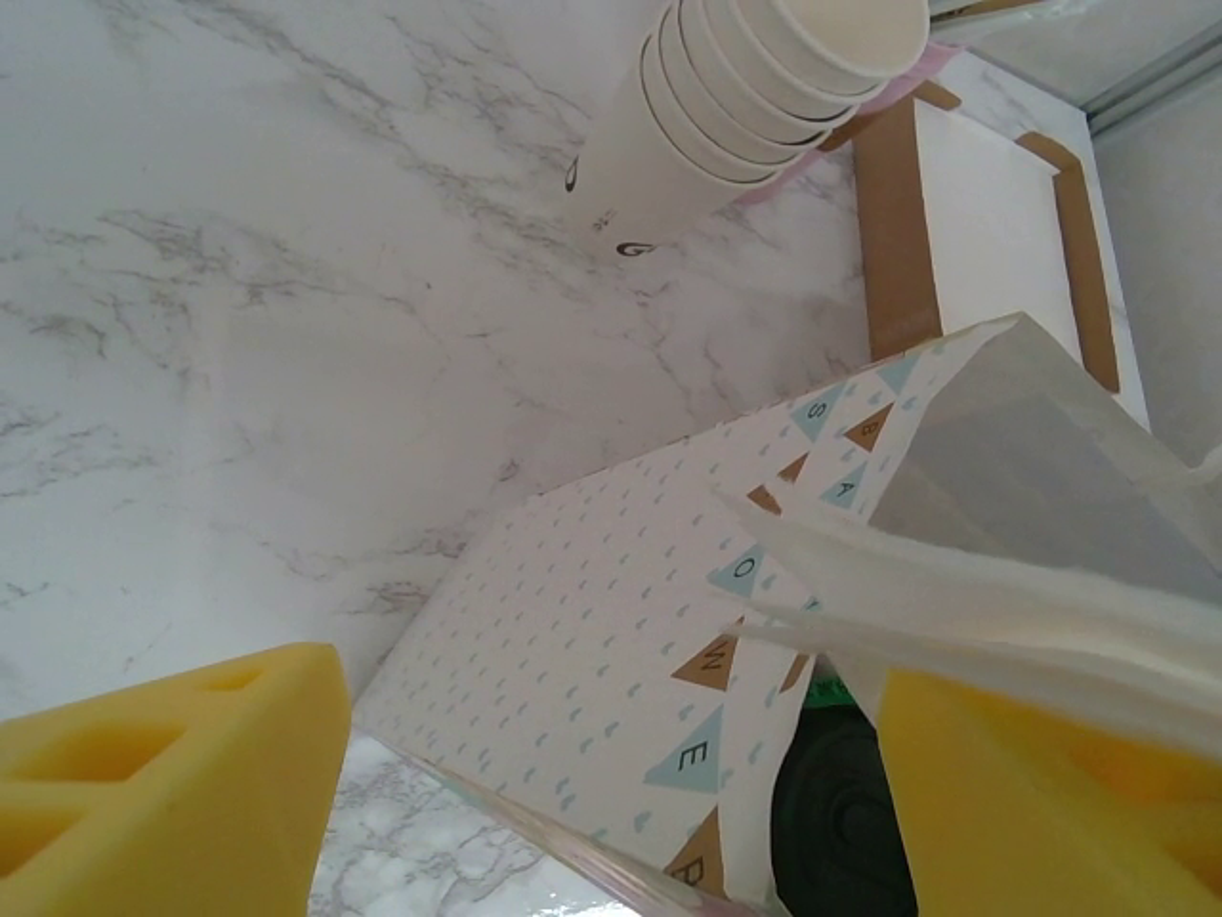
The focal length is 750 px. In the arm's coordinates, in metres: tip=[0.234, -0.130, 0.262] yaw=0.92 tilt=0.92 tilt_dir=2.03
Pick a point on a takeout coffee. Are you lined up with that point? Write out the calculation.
Takeout coffee: pixel (842, 837)
Spot straight below the gripper: (312, 673)
Gap right in the picture ≈ 0.154 m
Gap up in the picture ≈ -0.051 m
Picture right, in the arm's axes = (cos(yaw), sin(yaw)) = (cos(0.92), sin(0.92)) = (0.606, 0.796)
Picture up, in the arm's axes = (-sin(yaw), cos(yaw)) = (-0.796, 0.606)
Move = gap right * picture right + gap up * picture up = 0.154 * (0.606, 0.796) + (-0.051) * (-0.796, 0.606) = (0.134, 0.092) m
Target = tip + move = (0.234, -0.130) + (0.134, 0.092) = (0.368, -0.038) m
Length of the move = sqrt(0.134^2 + 0.092^2) = 0.163 m
Lined up (within 0.02 m)? 0.163 >= 0.02, so no
